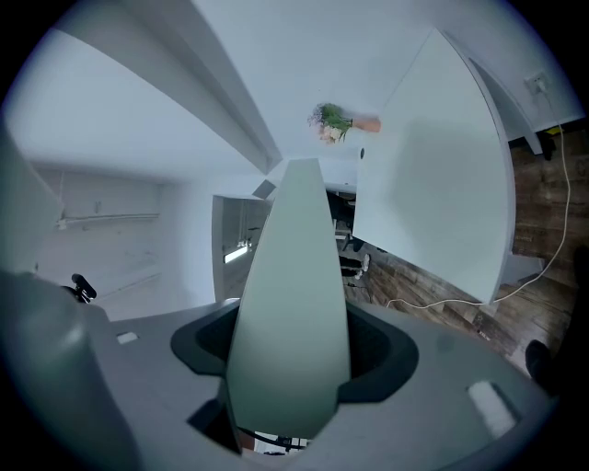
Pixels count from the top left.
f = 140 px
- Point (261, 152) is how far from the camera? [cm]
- 105.5 cm
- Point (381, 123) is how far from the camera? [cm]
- 45.8 cm
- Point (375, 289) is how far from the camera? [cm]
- 186.1 cm
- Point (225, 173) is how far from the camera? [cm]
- 117.9 cm
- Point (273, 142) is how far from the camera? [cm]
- 87.7 cm
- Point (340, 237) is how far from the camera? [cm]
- 196.0 cm
